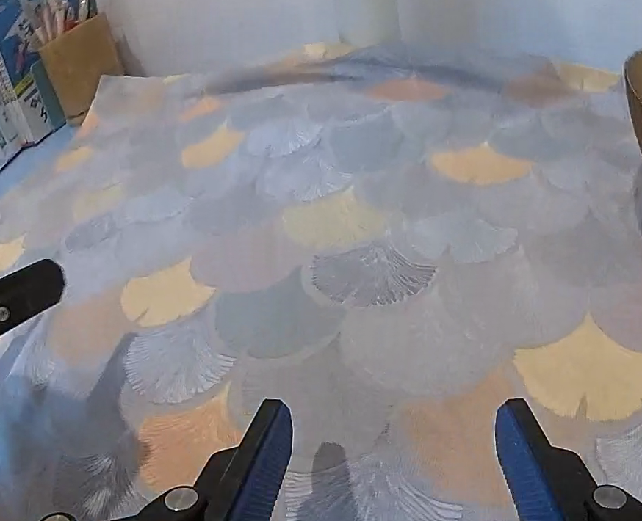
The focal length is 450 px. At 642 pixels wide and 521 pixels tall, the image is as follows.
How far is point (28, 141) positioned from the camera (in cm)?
48.9

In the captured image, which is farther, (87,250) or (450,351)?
(87,250)

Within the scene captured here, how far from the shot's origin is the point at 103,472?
0.143 meters

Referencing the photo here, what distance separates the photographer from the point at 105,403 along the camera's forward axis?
0.167 metres

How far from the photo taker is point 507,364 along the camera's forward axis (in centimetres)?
14.4

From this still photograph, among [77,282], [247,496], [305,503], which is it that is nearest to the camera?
[247,496]

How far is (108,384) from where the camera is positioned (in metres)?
0.175

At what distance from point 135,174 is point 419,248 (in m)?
0.233

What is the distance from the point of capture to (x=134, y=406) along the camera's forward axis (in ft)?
0.536

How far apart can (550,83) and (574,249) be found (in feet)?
0.554

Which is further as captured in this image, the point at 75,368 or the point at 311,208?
the point at 311,208

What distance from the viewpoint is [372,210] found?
22.7cm

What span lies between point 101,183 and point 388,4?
260mm

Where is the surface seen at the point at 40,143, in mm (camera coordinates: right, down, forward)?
(-367, -154, 492)

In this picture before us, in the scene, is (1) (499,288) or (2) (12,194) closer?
(1) (499,288)

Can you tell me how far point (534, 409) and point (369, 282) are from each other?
0.281ft

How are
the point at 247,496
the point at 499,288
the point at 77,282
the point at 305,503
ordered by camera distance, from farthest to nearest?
the point at 77,282 > the point at 499,288 > the point at 305,503 > the point at 247,496

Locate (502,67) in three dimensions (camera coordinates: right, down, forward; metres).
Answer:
(0.125, -0.143, 0.287)

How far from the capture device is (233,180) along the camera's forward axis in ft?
0.904

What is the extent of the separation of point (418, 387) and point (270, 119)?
0.224 metres

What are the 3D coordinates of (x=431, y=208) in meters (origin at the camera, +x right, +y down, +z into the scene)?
(0.055, -0.027, 0.220)

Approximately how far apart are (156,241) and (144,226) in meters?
0.023

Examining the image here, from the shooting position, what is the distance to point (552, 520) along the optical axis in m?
0.063
